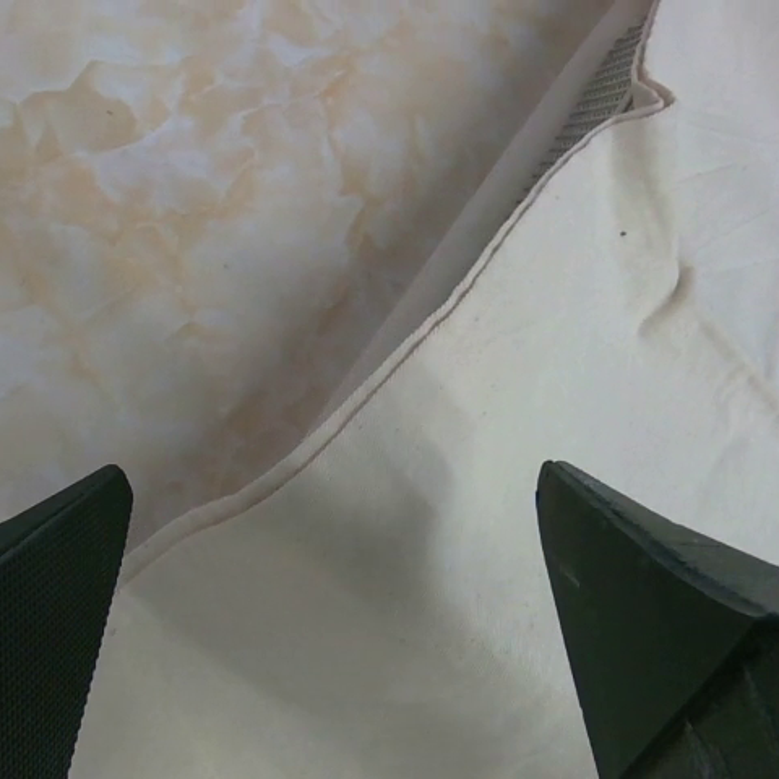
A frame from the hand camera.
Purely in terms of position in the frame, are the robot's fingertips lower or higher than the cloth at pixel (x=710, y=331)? In the frame, the robot's fingertips appear lower than the cloth at pixel (x=710, y=331).
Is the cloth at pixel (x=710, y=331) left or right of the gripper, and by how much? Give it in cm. 14.7 cm right, roughly.
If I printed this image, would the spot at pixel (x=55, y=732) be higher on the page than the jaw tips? No.
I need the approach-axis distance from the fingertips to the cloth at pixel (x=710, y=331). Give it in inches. Something like 4.4 in.
